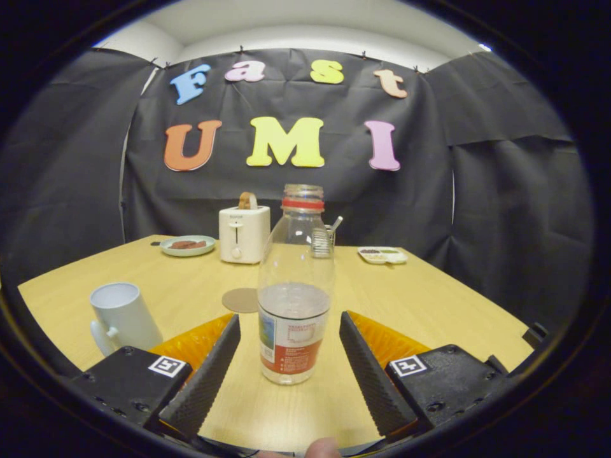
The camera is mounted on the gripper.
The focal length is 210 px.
Query: distance camera the bottle located at 294,286
Roughly is fine.
Result: Roughly 144 millimetres.
Query: distance camera the flat round coaster located at 240,299
Roughly is fine.
Result: Roughly 350 millimetres.
Query: distance camera the spot at 258,192
Roughly is fine.
Result: Roughly 881 millimetres.
Query: distance camera the white toaster located at 244,235
Roughly is fine.
Result: Roughly 531 millimetres.
Query: distance camera the spot at 337,371
Roughly is fine.
Result: Roughly 190 millimetres.
Query: distance camera the smooth light wood table located at 436,299
Roughly is fine.
Result: Roughly 357 millimetres.
Query: Does the shallow white tray located at 382,256 fall at a range of less than 1000 millimetres from the camera? Write 1 for yes and 0 for no.
Result: 1
